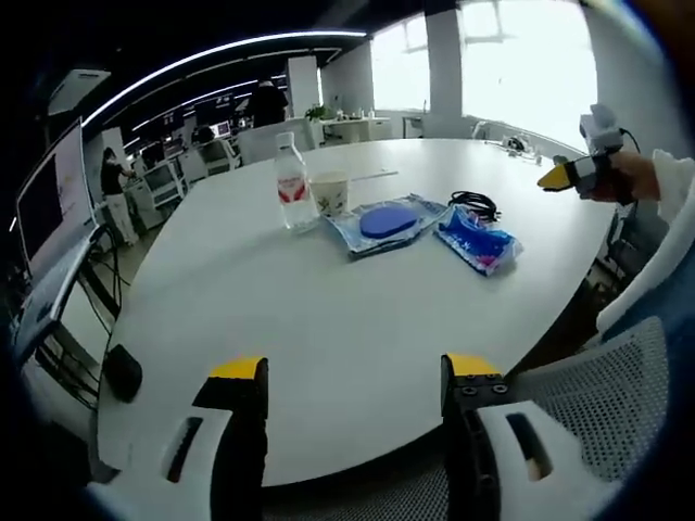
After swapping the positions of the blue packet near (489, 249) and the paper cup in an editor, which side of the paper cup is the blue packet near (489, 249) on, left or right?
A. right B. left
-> B
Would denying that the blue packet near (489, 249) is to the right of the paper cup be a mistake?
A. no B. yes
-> B
